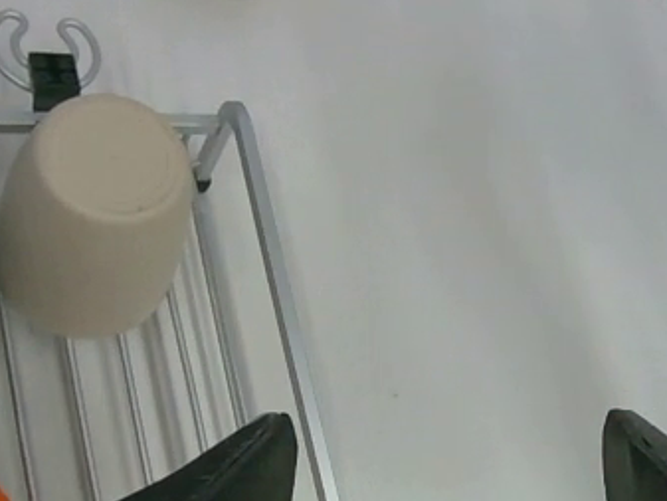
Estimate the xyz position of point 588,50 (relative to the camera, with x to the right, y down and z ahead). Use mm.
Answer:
(222, -174, 667)

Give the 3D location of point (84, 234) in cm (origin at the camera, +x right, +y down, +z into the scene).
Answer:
(-8.7, -0.5, 29.0)

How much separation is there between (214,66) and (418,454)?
27.3cm

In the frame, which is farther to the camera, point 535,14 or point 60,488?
point 535,14

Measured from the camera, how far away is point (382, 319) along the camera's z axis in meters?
0.489

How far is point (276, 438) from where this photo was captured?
135 millimetres

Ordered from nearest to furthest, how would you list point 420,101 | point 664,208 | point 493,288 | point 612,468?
1. point 612,468
2. point 493,288
3. point 420,101
4. point 664,208

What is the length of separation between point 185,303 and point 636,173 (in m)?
0.398

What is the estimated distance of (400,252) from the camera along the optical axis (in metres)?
0.513

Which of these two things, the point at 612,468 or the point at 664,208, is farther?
the point at 664,208

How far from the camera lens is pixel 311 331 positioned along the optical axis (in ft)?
1.535

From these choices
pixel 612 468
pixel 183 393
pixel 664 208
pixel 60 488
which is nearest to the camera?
pixel 612 468

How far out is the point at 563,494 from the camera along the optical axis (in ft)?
1.613

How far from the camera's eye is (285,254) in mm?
481

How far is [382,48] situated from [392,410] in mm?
263

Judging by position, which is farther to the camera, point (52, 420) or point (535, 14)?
point (535, 14)

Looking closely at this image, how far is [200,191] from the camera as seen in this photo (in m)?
0.472

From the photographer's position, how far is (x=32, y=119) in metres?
0.373

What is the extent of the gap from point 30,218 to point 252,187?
110mm

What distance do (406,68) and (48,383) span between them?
326 millimetres

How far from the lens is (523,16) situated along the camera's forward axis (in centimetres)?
64.8

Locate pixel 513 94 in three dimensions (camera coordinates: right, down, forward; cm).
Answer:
(14.2, -12.3, 61.0)

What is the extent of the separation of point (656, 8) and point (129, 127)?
607mm
